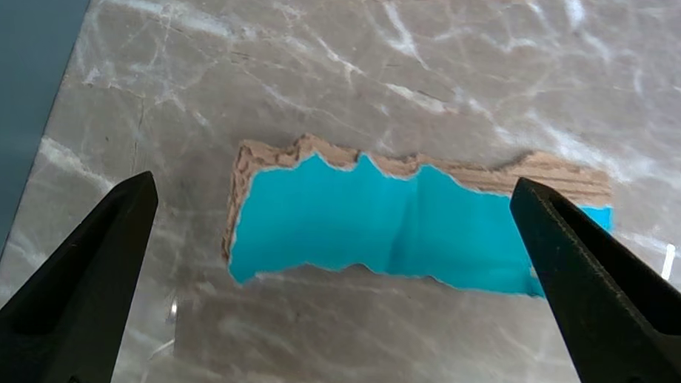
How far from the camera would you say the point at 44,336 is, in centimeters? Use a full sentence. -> The depth of the point at 44,336 is 6.7 centimeters.
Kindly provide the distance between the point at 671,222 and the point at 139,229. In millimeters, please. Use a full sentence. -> Going straight from the point at 671,222 to the point at 139,229 covers 171 millimeters.
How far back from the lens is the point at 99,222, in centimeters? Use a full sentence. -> The distance between the lens and the point at 99,222 is 9.2 centimeters.
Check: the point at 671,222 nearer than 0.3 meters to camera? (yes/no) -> yes
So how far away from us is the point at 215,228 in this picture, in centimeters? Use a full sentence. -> The depth of the point at 215,228 is 14.9 centimeters.
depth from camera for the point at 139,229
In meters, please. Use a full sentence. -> The point at 139,229 appears at a camera distance of 0.105 meters.
